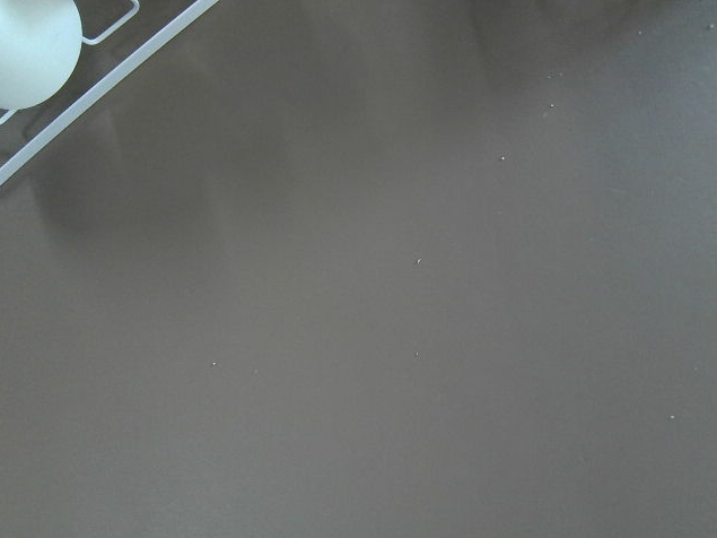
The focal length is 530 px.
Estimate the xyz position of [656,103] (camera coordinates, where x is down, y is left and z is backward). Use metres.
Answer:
(-0.113, -0.203, -0.357)

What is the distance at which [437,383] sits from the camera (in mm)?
372

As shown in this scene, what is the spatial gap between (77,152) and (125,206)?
0.051 m

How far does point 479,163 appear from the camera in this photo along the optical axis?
0.362 m

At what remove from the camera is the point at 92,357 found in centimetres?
37.6

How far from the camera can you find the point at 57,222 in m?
0.372

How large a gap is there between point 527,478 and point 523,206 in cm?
19.3

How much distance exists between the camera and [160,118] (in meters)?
0.366

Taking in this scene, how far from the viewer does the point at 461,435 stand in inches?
14.70

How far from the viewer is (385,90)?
1.184 feet

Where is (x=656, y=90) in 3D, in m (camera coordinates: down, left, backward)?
(-0.121, -0.203, -0.357)

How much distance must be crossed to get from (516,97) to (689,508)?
316 mm

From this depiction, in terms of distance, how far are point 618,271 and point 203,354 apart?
0.296 m

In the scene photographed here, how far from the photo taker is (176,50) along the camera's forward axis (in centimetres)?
36.3

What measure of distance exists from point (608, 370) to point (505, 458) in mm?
95

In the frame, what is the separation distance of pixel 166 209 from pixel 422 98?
7.64 inches

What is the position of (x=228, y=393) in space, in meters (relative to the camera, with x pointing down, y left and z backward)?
(0.089, 0.093, -0.375)

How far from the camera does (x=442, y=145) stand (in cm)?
36.2
